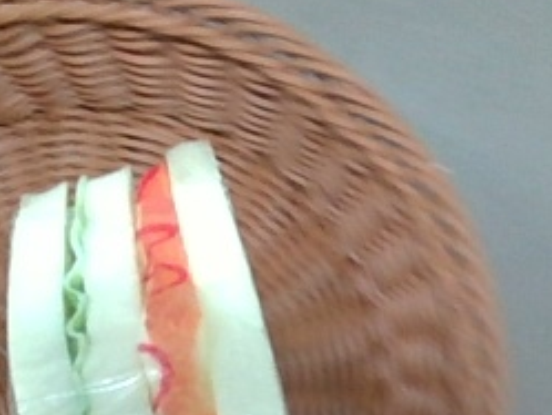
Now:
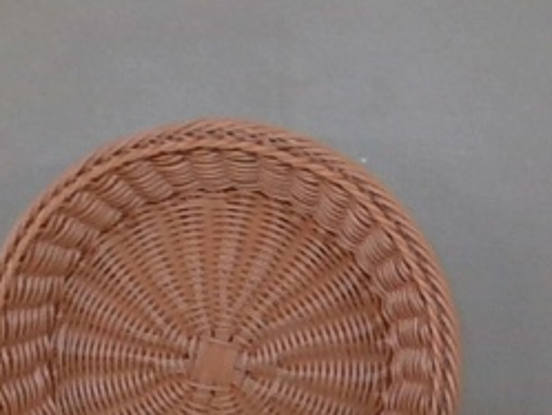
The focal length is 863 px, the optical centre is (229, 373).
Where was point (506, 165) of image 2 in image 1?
out of view
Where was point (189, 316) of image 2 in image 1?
hidden
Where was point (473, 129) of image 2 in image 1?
out of view
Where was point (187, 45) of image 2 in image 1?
out of view
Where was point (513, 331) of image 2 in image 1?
out of view
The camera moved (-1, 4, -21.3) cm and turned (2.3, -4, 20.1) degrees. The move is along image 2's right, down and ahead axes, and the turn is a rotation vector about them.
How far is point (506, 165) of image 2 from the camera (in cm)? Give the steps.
In image 1: out of view, so can't triangulate
Depth ≈ 54.1 cm
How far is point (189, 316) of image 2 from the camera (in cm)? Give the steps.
In image 1: hidden, so can't triangulate
Depth ≈ 55.3 cm
